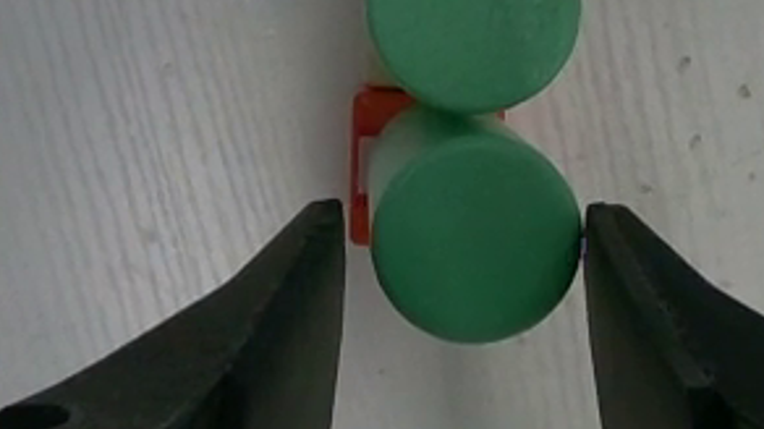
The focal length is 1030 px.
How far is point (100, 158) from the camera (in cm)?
21.7
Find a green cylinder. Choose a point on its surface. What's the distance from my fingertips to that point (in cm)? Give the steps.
Where the fingertips would meet: pixel (474, 200), depth ≈ 14.9 cm
Green cylinder: pixel (472, 210), depth ≈ 13.6 cm
Ahead = object depth - fingertip depth = 13.6 - 14.9 = -1.3 cm
Right of the fingertips ≈ 0.0 cm
Down from the fingertips ≈ 0.0 cm
Straight-line distance = √(ahead² + right² + down²) = √((-1.3)² + 0.0² + 0.0²) = 1.3 cm
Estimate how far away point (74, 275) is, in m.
0.22
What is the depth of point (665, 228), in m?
0.23
